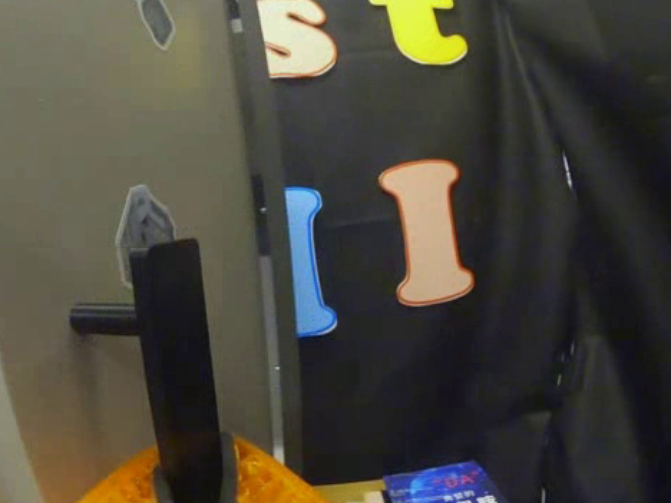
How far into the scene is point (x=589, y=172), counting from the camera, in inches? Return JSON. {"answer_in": 32.6}
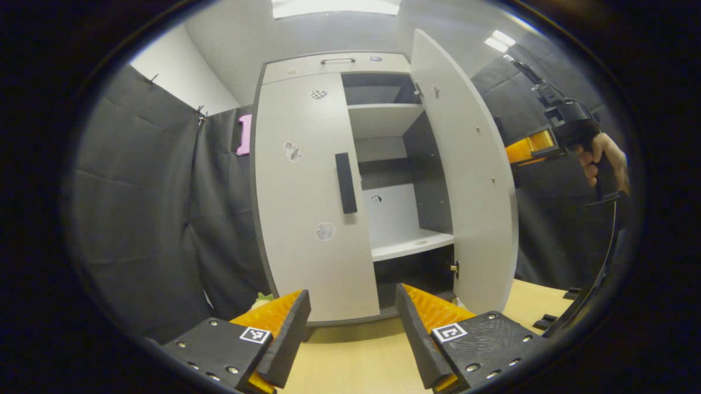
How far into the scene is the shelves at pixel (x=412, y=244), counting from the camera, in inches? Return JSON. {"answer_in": 21.6}
